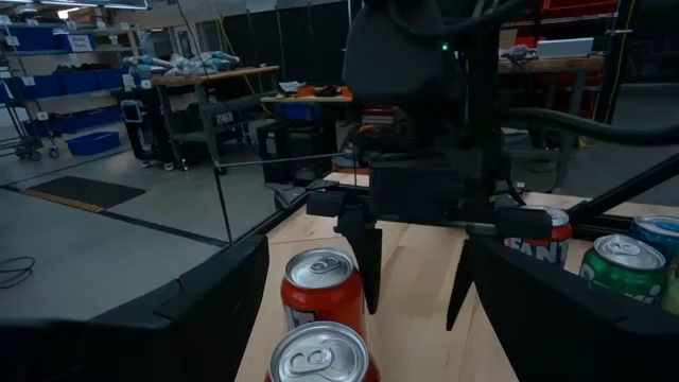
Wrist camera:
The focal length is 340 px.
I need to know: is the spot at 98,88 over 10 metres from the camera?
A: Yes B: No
B
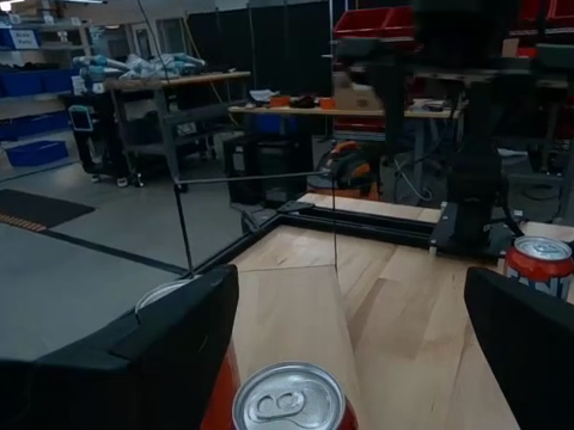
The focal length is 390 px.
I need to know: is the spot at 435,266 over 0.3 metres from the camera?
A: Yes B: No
A
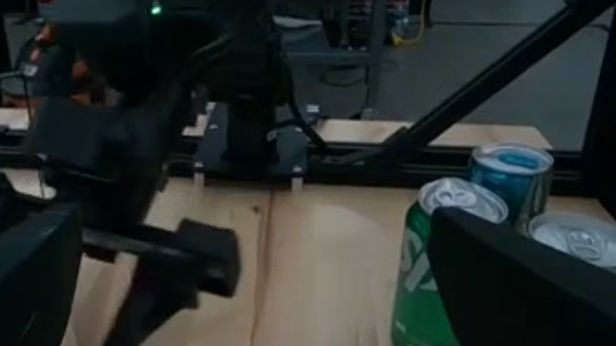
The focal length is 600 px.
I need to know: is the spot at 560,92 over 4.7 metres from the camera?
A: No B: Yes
A
